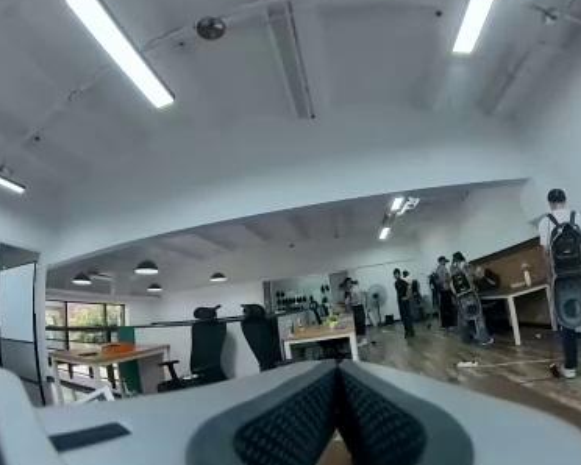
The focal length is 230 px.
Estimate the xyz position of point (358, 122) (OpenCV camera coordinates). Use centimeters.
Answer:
(81.4, -141.0, 274.9)

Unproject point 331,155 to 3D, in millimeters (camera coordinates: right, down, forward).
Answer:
(472, -929, 2716)

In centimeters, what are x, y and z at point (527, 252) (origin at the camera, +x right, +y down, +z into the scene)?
(346.0, 25.6, 239.4)

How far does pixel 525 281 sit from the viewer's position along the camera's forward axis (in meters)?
2.395

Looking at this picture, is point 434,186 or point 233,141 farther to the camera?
point 233,141

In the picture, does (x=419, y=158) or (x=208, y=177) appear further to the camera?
(x=208, y=177)

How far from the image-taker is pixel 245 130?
3.111 meters

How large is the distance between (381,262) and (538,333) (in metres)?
3.297

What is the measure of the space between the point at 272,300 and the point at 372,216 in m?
2.909

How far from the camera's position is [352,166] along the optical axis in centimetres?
261.8

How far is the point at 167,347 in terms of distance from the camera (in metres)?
2.511

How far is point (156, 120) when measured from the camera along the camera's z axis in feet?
9.975

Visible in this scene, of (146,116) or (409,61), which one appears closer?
(409,61)

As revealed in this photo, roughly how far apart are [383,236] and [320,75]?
3.679 metres

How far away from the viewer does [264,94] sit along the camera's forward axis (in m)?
2.749

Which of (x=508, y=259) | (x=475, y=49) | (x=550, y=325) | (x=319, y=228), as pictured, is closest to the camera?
(x=475, y=49)

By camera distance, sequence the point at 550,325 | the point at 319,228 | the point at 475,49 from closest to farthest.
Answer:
the point at 475,49, the point at 550,325, the point at 319,228

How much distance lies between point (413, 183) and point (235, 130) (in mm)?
2421

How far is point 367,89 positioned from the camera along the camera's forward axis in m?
2.590

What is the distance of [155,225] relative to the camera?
3120 millimetres

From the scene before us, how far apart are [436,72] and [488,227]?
9.652 feet

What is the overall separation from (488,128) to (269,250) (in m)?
4.774

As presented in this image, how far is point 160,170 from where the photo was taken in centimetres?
334.0
